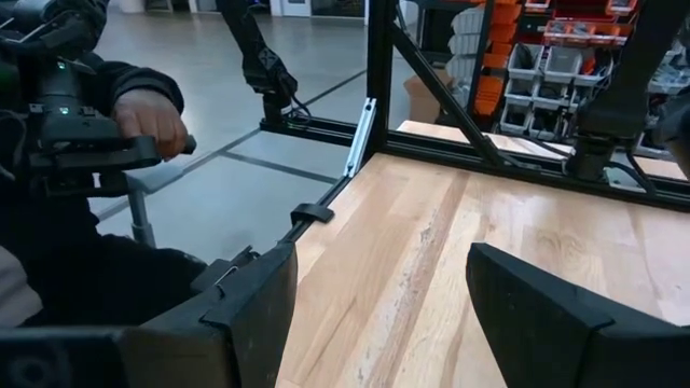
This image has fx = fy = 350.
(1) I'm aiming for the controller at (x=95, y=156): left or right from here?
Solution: left
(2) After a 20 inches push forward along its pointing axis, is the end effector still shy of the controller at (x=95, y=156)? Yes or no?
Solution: No
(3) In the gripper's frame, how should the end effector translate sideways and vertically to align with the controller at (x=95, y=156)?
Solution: Left 10.3 inches / down 1.1 inches
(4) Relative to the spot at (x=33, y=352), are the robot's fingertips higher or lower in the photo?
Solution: Higher
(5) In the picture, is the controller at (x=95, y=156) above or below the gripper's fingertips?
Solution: Above
